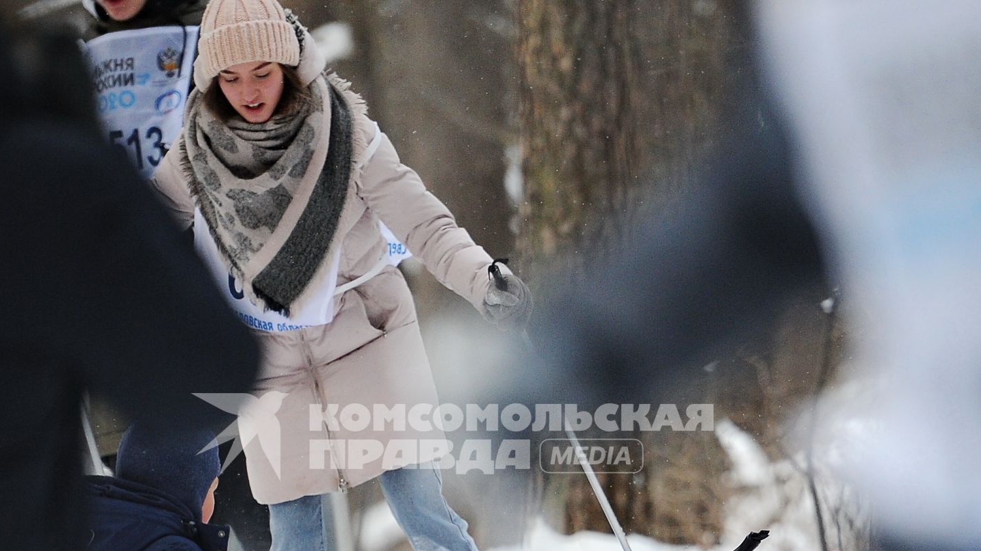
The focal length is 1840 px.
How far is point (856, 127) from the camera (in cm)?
219.2
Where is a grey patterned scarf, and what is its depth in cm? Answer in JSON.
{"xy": [272, 186], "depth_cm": 410.9}
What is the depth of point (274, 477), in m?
4.31
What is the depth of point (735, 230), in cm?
230.5
